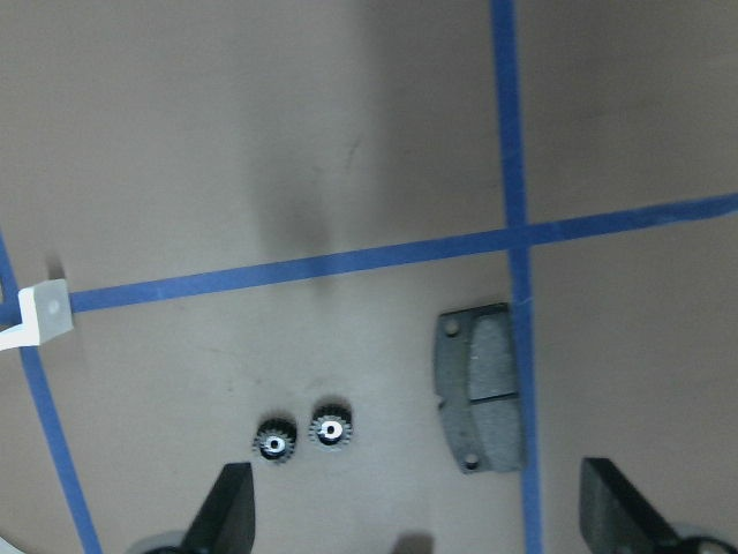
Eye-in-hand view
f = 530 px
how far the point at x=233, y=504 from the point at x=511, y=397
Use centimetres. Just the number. 17.1
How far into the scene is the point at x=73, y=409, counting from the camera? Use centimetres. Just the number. 27.1
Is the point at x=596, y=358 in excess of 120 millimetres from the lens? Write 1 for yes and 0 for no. 1
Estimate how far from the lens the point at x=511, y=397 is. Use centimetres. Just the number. 26.2
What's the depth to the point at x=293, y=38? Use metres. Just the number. 0.227
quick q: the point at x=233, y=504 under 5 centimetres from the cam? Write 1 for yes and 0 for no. 0
